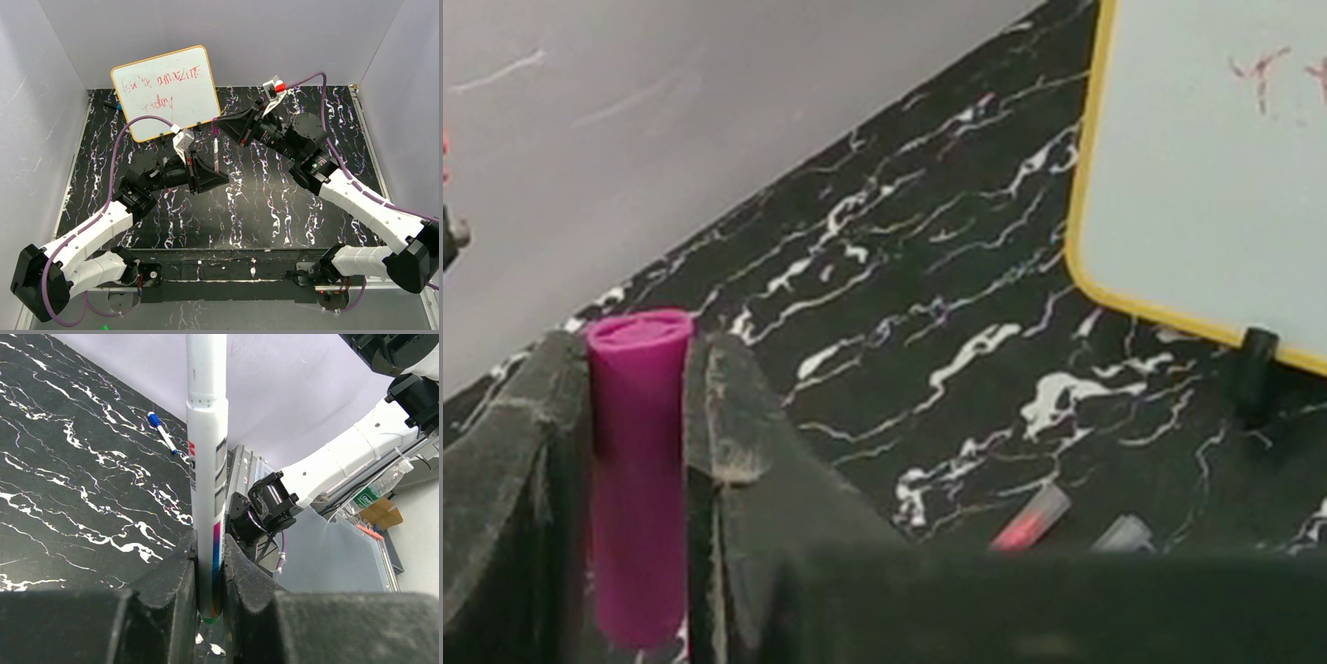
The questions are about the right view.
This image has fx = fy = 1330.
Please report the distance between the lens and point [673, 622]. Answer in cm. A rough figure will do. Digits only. 15
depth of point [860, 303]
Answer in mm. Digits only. 713
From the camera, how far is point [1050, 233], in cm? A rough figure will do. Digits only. 71
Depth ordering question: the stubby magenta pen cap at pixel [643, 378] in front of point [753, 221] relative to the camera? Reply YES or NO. YES
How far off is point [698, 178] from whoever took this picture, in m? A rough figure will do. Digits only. 0.81
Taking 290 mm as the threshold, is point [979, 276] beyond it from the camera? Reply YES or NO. YES
